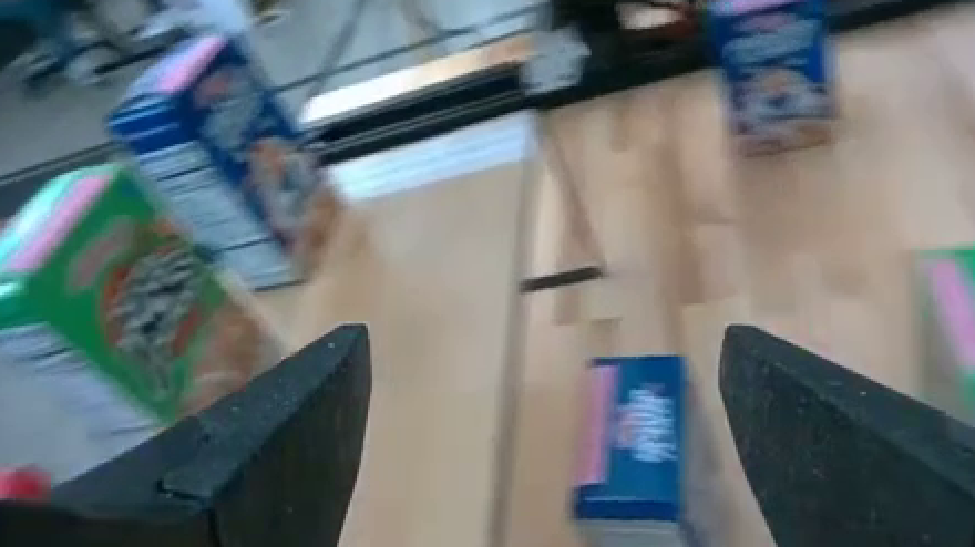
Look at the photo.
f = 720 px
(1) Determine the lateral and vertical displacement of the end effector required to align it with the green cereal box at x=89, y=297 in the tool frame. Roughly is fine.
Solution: left 6 inches; down 2 inches
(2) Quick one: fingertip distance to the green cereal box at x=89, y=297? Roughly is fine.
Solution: 9 inches
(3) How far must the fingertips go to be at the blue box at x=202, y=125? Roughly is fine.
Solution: 11 inches
